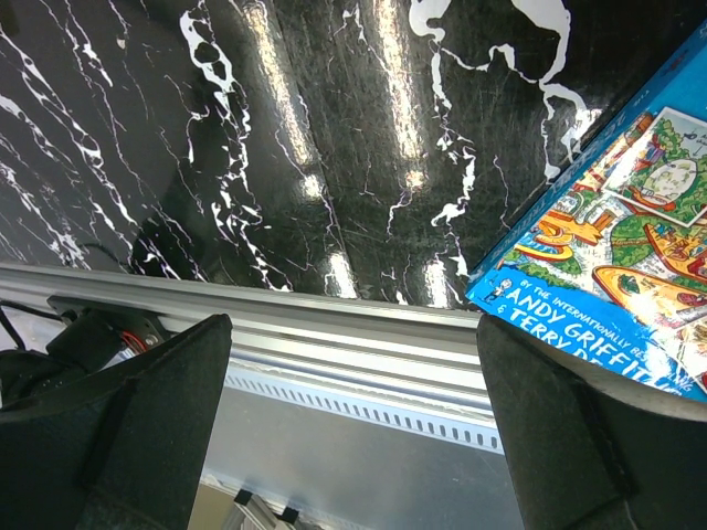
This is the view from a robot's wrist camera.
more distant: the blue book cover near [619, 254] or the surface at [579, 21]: The blue book cover near [619, 254].
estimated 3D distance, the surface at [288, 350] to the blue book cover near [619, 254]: 11.7 in.
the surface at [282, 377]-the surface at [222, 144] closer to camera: The surface at [222, 144].
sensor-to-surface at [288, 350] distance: 16.2 in.
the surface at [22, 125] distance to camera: 13.7 in.
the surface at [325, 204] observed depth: 10.9 in.
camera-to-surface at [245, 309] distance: 15.7 in.
